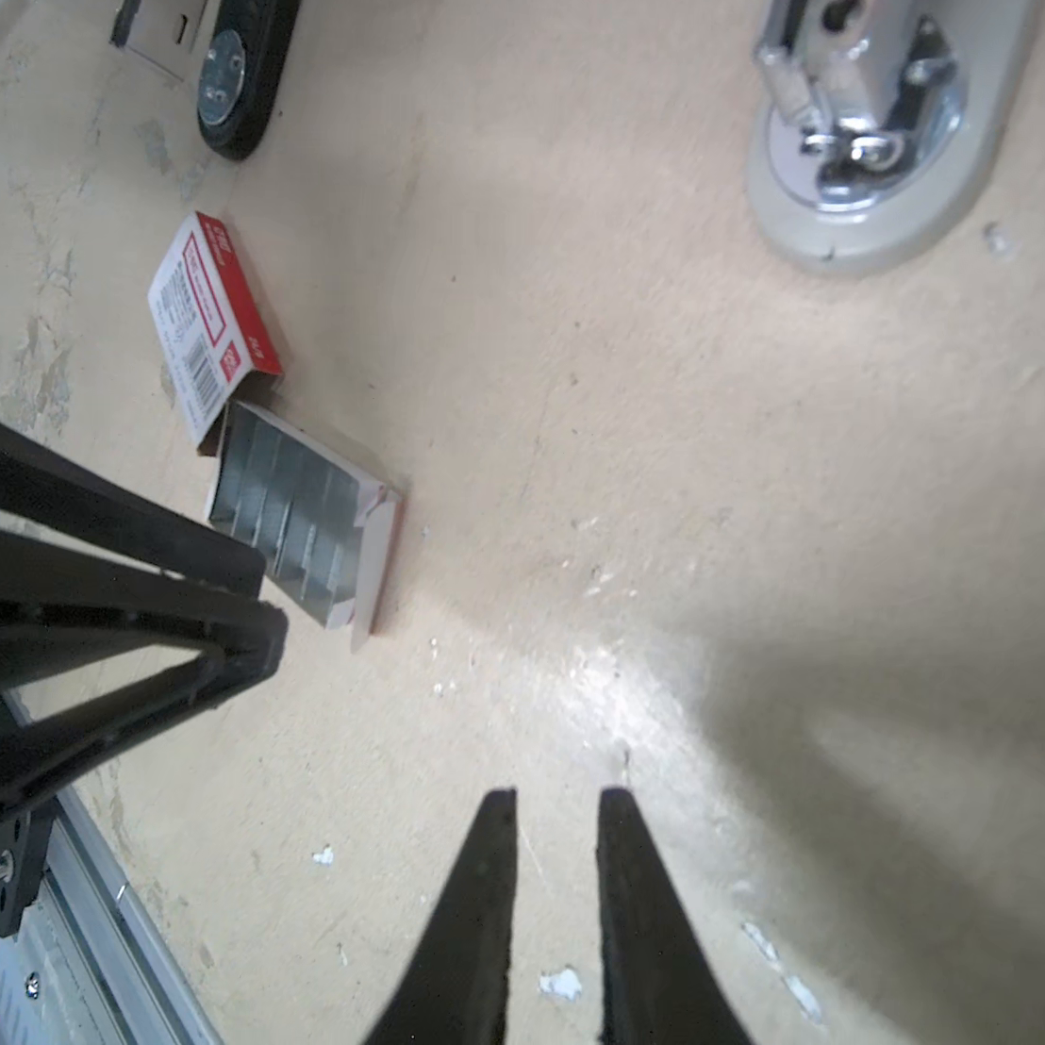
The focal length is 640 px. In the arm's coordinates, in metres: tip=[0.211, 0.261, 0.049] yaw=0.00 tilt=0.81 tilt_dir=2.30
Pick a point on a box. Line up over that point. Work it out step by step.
Box: at (205, 311)
Where the gripper would land: (657, 765)
Offset right in the image: about -0.151 m
Offset up in the image: about 0.110 m
Image right, in the arm's axes = (cos(yaw), sin(yaw)) = (cos(0.00), sin(0.00)) = (1.000, 0.000)
Image up, in the arm's axes = (-sin(yaw), cos(yaw)) = (0.000, 1.000)
Move = offset right * image right + offset up * image up = -0.151 * (1.000, 0.000) + 0.110 * (0.000, 1.000) = (-0.151, 0.110) m
New position = tip + move = (0.211, 0.261) + (-0.151, 0.110) = (0.060, 0.371) m
Distance to move = sqrt((-0.151)^2 + 0.110^2) = 0.187 m
Lined up before moving (within 0.02 m)? 0.187 >= 0.02, so no
